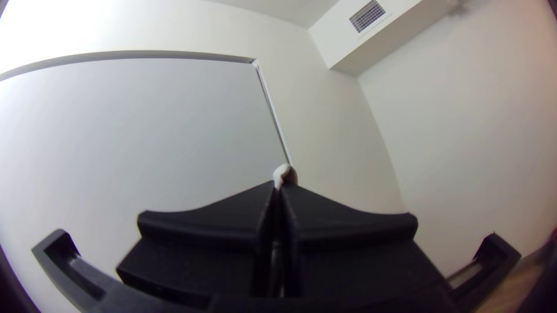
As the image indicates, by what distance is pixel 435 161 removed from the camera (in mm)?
1049

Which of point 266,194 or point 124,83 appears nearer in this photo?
point 266,194

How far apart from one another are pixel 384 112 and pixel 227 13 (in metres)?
1.246

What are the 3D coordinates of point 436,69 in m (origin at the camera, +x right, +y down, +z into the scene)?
(1.045, -0.421, 0.971)

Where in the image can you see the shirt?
(284, 173)

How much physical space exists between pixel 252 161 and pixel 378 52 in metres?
1.129

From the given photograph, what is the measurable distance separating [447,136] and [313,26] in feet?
3.988

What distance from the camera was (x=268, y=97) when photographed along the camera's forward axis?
2.677 ft

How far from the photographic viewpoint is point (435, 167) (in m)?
1.050

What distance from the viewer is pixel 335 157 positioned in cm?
93.8

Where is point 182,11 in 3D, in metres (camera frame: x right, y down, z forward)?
(-0.430, -0.540, 0.690)

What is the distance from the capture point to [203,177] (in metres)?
0.543

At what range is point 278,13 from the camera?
1.102m

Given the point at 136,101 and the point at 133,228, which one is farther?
the point at 136,101

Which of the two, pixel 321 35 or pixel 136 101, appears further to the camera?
pixel 321 35

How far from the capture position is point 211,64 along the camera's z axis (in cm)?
70.2

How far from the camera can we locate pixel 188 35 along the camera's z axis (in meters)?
0.674

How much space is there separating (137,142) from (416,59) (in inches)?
61.94
